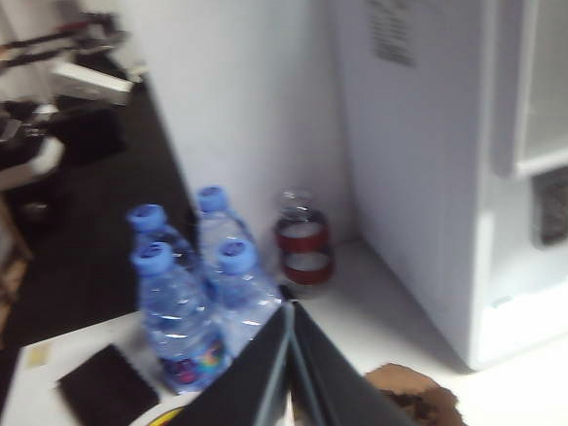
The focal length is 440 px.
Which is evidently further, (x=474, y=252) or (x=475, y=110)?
(x=474, y=252)

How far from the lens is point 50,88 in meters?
4.104

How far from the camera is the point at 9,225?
2.093 m

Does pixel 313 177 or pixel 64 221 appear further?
pixel 64 221

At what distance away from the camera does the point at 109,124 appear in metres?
3.342

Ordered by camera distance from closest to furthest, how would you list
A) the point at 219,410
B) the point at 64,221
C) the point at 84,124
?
1. the point at 219,410
2. the point at 64,221
3. the point at 84,124

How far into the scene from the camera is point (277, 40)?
0.468m

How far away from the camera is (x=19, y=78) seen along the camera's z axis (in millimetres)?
3658

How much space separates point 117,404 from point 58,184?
8.149 feet

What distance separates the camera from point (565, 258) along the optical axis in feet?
1.438

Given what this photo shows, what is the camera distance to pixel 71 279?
1995mm

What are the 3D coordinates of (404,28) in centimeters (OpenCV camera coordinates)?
(9.3, -14.3, 34.1)

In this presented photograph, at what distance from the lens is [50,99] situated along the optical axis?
4027mm

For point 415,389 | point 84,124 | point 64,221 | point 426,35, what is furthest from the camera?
point 84,124

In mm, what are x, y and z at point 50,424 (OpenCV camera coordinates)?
(-238, 216, 455)

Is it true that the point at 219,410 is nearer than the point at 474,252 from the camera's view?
Yes

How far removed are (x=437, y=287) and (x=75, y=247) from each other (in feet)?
7.017

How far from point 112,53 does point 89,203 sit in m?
2.678

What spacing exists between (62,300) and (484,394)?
1869 mm

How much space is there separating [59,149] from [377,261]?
2.671 meters

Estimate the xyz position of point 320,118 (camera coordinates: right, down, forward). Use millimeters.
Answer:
(43, -113, 523)

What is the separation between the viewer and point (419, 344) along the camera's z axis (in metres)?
0.456

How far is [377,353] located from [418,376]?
0.047 m
